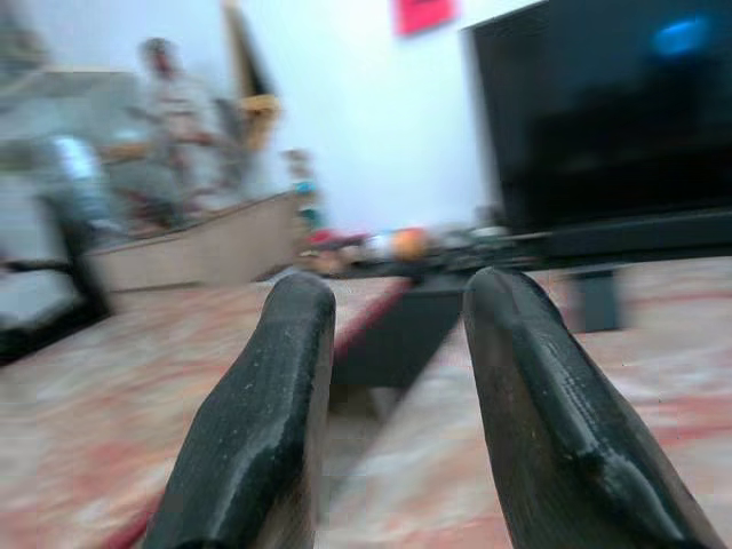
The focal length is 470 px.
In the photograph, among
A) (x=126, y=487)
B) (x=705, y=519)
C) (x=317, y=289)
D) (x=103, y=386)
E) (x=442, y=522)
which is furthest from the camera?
(x=103, y=386)

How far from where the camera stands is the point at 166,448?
558 millimetres

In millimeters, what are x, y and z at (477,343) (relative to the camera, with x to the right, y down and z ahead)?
(23, 14, 96)

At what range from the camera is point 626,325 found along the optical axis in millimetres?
564

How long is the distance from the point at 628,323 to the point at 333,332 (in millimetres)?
581

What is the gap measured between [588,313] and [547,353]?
55.8 cm

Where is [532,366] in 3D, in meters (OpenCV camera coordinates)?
(0.024, 0.013, 0.067)

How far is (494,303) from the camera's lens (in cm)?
8.6

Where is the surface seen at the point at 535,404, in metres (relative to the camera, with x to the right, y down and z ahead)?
(0.023, 0.017, 0.064)

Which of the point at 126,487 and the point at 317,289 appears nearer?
the point at 317,289

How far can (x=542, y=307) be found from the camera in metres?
0.081

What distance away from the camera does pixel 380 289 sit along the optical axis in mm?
935

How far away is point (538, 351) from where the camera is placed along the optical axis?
0.225ft

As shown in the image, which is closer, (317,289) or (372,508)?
(317,289)

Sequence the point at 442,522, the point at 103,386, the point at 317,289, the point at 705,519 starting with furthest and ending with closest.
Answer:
the point at 103,386
the point at 442,522
the point at 317,289
the point at 705,519

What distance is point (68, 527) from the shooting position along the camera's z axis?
463 mm

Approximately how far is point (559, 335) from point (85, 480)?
0.625 metres

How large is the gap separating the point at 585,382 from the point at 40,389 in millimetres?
1097

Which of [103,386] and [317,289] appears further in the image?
[103,386]

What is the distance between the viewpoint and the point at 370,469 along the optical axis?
1.440ft

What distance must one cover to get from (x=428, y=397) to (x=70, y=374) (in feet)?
2.606

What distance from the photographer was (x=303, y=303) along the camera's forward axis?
84 mm
